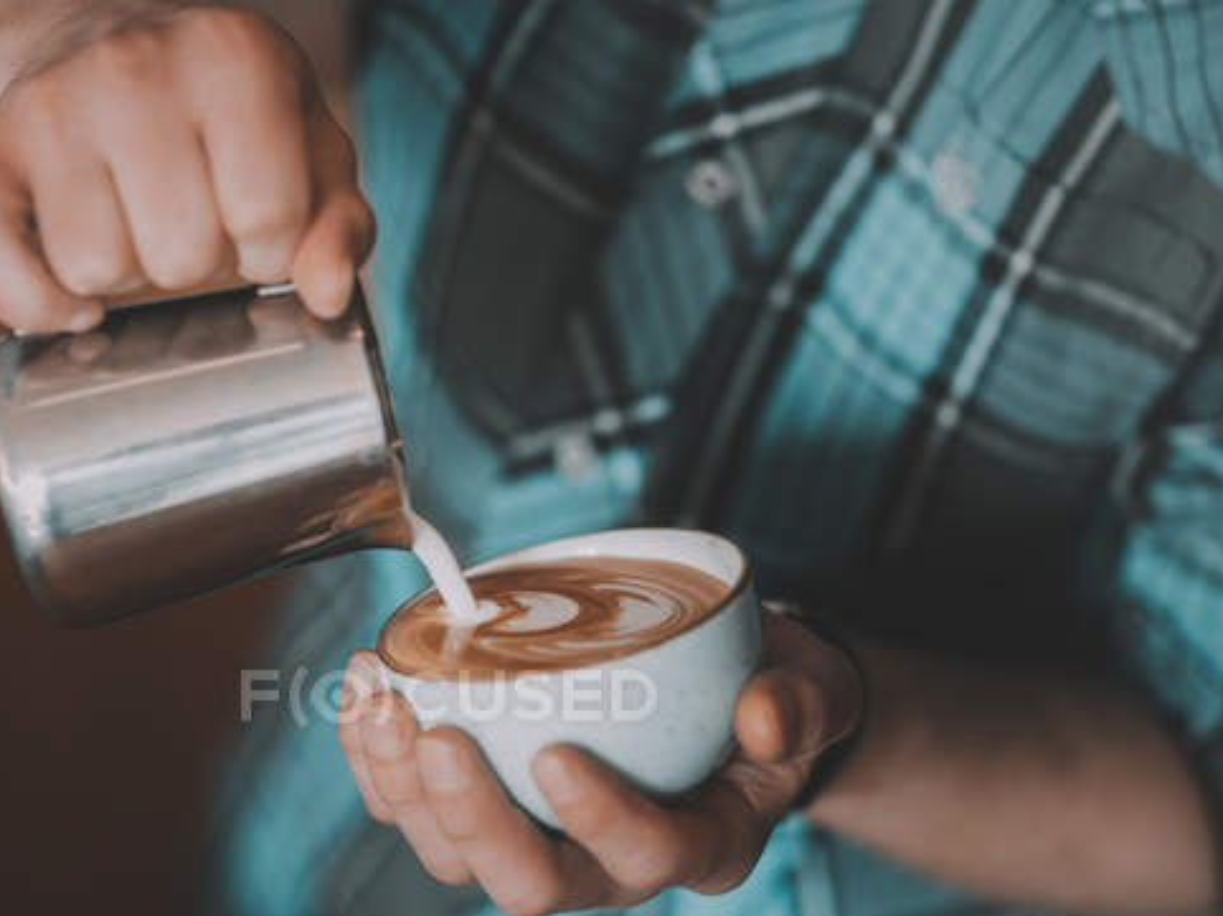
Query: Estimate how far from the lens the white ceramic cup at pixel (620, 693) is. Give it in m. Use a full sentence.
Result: The white ceramic cup at pixel (620, 693) is at a depth of 0.547 m.
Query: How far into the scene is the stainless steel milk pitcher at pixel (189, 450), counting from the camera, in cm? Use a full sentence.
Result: From the lens, the stainless steel milk pitcher at pixel (189, 450) is about 55.8 cm away.
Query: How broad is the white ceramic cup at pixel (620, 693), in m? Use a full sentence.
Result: The true width of the white ceramic cup at pixel (620, 693) is 0.088 m.
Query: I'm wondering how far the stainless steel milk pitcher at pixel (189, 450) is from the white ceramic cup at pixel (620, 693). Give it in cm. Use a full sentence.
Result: As the crow flies, the white ceramic cup at pixel (620, 693) to the stainless steel milk pitcher at pixel (189, 450) is 12.5 cm.
